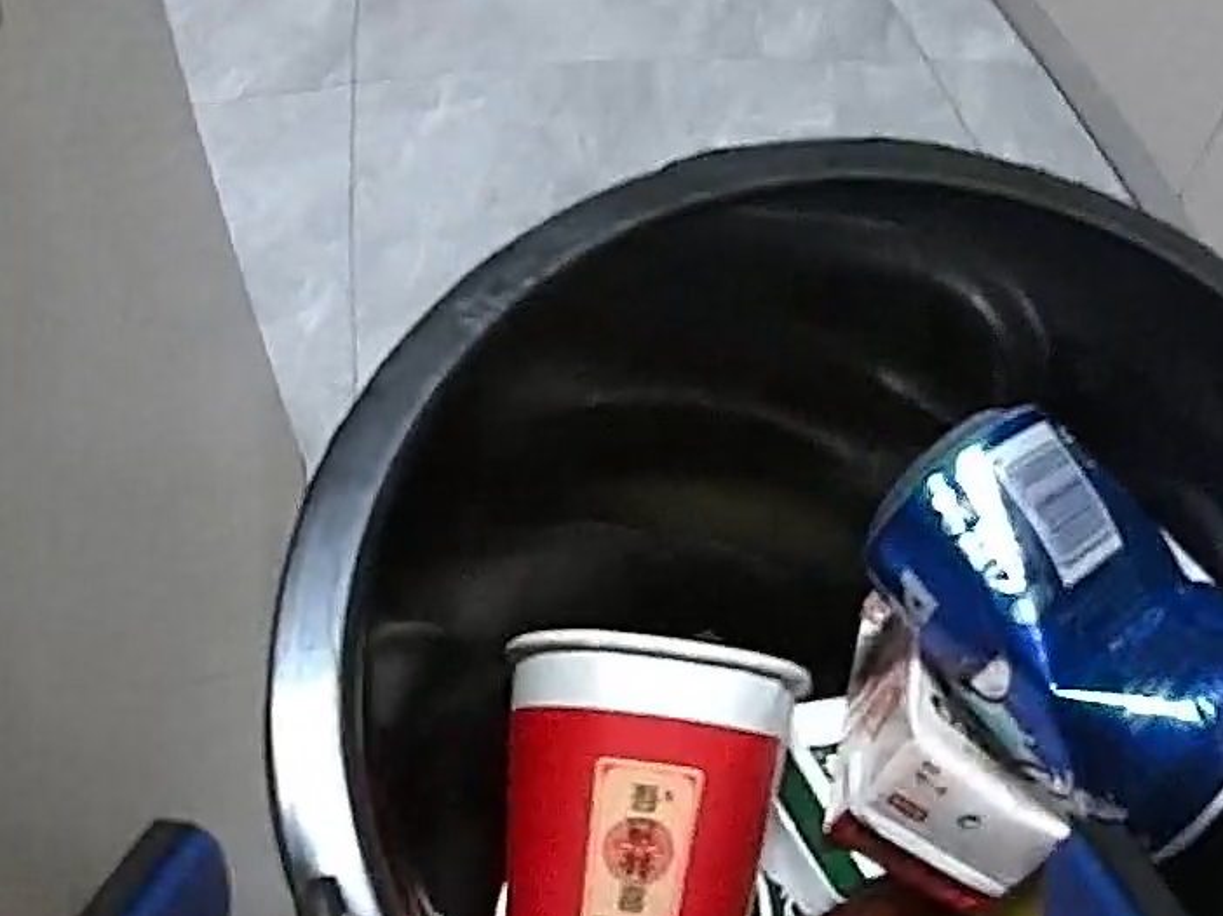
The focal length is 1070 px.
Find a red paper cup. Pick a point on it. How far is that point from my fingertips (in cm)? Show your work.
Where the fingertips would meet: pixel (617, 818), depth ≈ 13.1 cm
Red paper cup: pixel (640, 739), depth ≈ 22.2 cm
Ahead = object depth - fingertip depth = 22.2 - 13.1 = 9.1 cm
Right of the fingertips ≈ 0.5 cm
Down from the fingertips ≈ 0.7 cm
Total distance = √(ahead² + right² + down²) = √(9.1² + 0.5² + 0.7²) = 9.1 cm
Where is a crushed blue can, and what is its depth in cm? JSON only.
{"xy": [1067, 620], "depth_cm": 22.7}
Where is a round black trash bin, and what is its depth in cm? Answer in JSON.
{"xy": [659, 417], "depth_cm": 25.7}
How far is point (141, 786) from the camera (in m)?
0.400
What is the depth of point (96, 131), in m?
0.412
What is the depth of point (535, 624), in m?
0.268
